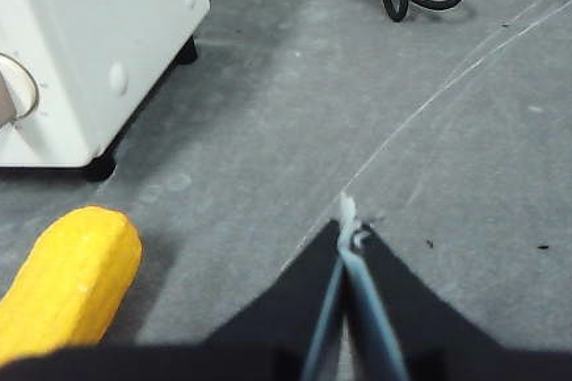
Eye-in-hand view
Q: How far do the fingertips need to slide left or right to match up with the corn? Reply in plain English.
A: The lateral offset of the corn from the gripper fingertips is 11.0 centimeters left.
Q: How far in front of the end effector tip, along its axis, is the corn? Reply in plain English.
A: The axial distance from the jaws to the corn is 7.5 centimeters.
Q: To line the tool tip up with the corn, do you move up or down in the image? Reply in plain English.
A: From the wrist cam's viewpoint, getting the tool on the corn means going down.
